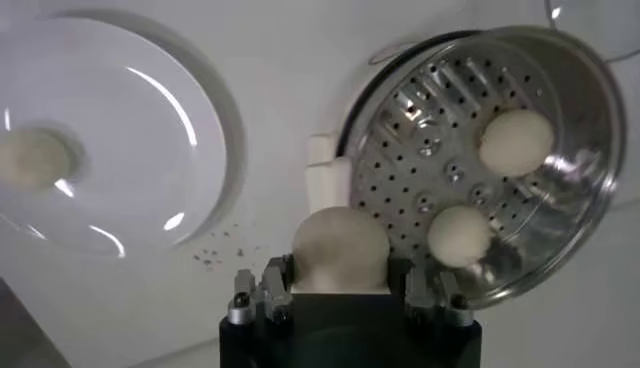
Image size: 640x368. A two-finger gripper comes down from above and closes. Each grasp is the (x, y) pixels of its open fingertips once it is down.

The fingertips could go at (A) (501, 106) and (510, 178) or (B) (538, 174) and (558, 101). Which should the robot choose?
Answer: A

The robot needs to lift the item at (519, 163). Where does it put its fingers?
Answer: [[493, 177], [530, 103]]

